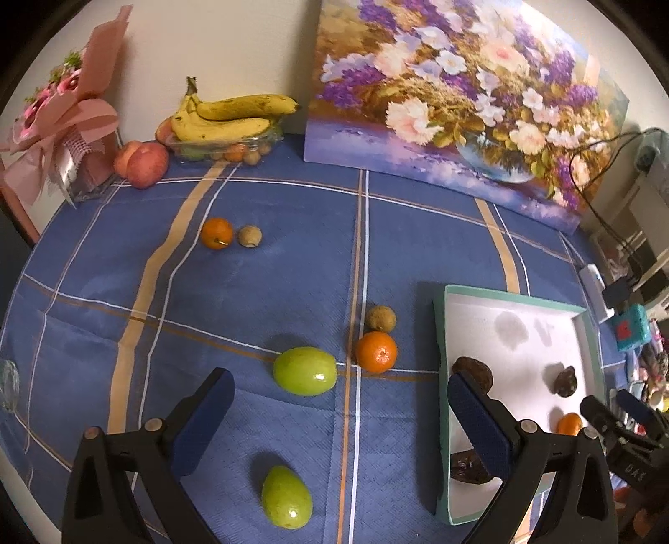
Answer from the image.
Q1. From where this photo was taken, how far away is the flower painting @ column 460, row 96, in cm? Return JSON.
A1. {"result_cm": 25.3}

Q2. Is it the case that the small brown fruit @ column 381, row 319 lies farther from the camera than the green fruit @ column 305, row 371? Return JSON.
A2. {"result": true}

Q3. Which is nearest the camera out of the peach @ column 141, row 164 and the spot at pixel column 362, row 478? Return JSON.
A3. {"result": "spot at pixel column 362, row 478"}

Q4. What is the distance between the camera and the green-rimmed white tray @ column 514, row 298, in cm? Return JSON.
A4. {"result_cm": 25.3}

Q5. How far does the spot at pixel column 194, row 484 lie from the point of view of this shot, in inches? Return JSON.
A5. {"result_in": 5.8}

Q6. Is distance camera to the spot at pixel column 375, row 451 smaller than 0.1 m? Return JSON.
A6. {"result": false}

